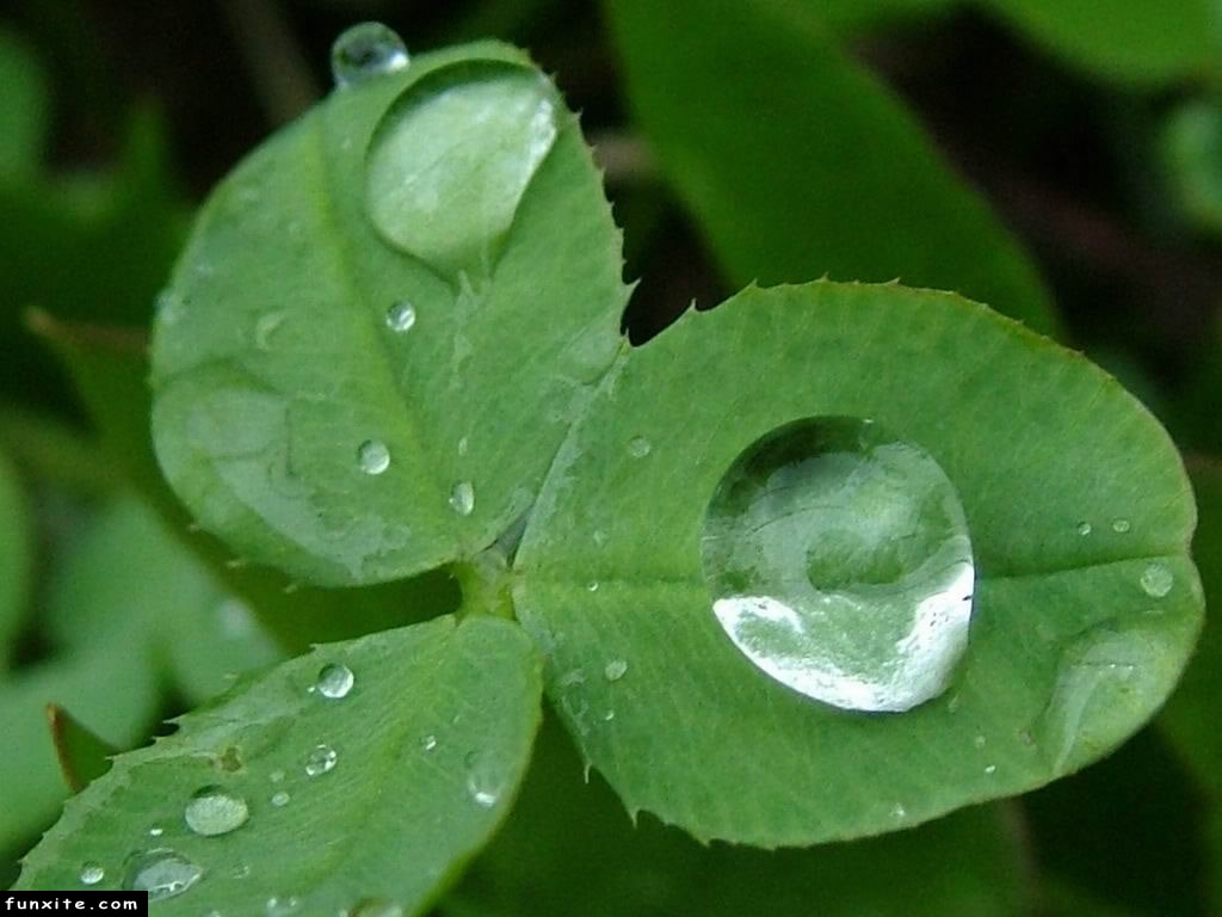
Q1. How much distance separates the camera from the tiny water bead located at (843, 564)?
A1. Approx. 1.8 in

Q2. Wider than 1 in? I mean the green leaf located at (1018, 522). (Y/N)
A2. N

